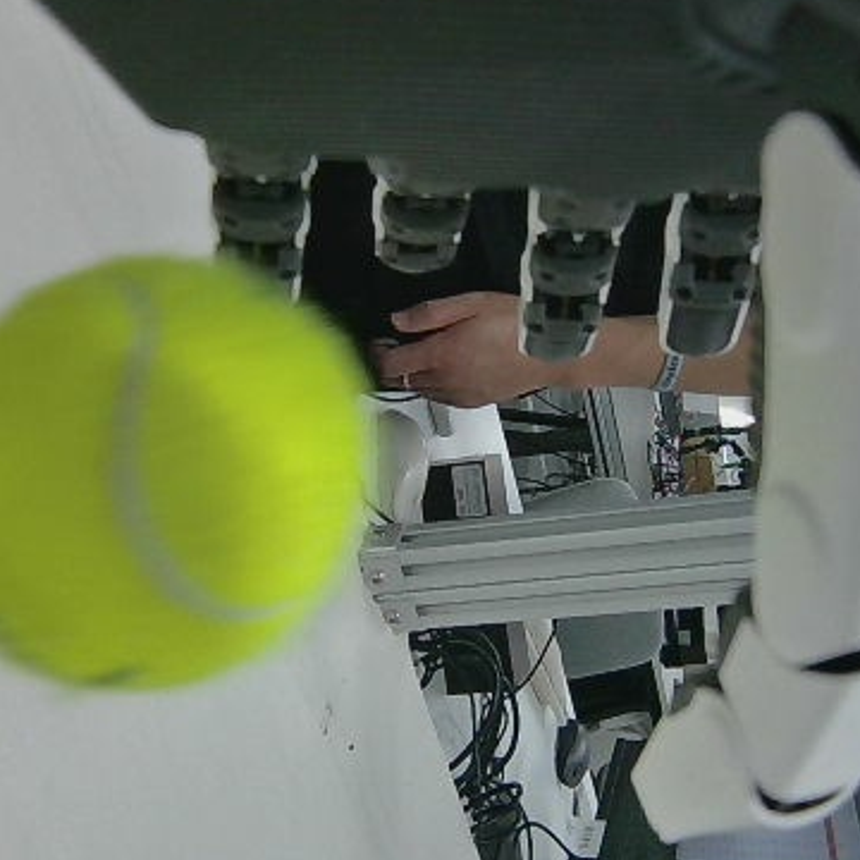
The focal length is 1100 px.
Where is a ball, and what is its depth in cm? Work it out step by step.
Position in the image: (146, 447)
Opposite edges: (142, 259), (142, 686)
Size in the image = 686 − 259 = 427 px
Actual size ≈ 4.9 cm
Distance = focal length × actual size ÷ size in the image = 1100 × 4.9 ÷ 427 = 12.6 cm
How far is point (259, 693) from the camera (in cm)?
52.8
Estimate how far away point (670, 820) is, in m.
0.130
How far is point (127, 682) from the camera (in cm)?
12.8
